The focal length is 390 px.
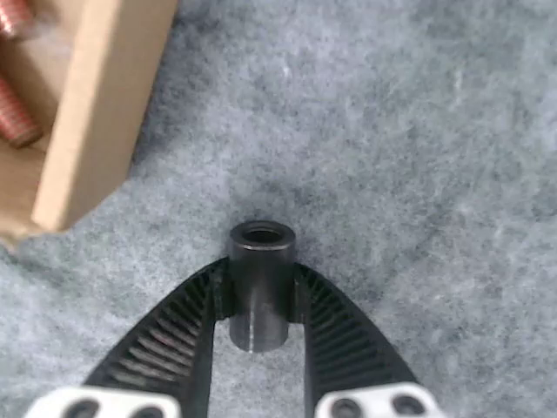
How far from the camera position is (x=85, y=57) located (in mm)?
68

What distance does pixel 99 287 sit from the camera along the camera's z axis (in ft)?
0.400

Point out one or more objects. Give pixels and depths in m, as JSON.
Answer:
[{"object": "held sleeve", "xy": [258, 305], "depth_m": 0.108}]

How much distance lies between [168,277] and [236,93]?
0.059m

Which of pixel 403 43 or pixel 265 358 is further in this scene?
pixel 265 358

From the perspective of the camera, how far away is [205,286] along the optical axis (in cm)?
10.7

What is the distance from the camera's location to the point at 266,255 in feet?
0.335

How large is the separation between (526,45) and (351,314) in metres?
0.087

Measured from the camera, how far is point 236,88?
0.358ft

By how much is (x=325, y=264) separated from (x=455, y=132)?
0.177 ft

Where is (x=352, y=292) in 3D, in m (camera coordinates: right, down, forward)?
(0.021, 0.026, 0.124)

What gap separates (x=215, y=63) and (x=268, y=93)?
1.6cm

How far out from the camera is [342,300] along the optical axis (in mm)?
104

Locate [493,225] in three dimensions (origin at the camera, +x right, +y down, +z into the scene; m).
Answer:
(0.062, 0.005, 0.119)

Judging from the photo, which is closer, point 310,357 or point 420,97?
point 310,357

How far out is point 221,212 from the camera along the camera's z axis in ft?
0.386

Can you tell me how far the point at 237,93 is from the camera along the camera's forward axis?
11.0 cm

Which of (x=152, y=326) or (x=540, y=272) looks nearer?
(x=152, y=326)
